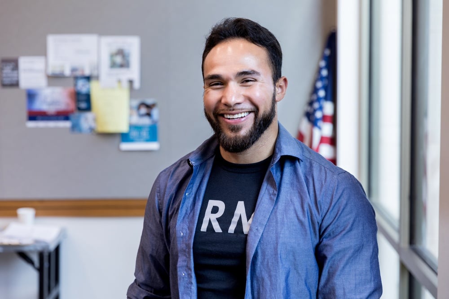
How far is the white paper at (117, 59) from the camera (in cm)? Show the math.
Edges: (115, 35), (115, 86)
Physical span ≈ 28.4 cm
Apparent span = 86 − 35 = 51 px
Focal length ≈ 480 px
Distance from the camera = focal length × physical span / apparent span = 480 × 28.4 / 51 = 267.3 cm
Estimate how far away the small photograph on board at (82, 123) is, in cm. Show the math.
Edges: (70, 122), (95, 122)
Physical span ≈ 14.1 cm
Apparent span = 95 − 70 = 25 px
Distance from the camera = focal length × physical span / apparent span = 480 × 14.1 / 25 = 270.7 cm
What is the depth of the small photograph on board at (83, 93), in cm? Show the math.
Edges: (82, 76), (82, 111)
Physical span ≈ 20.0 cm
Apparent span = 111 − 76 = 35 px
Distance from the camera = focal length × physical span / apparent span = 480 × 20.0 / 35 = 274.3 cm
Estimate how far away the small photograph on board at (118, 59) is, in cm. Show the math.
Edges: (119, 48), (119, 68)
Physical span ≈ 11.0 cm
Apparent span = 68 − 48 = 20 px
Distance from the camera = focal length × physical span / apparent span = 480 × 11.0 / 20 = 264.0 cm
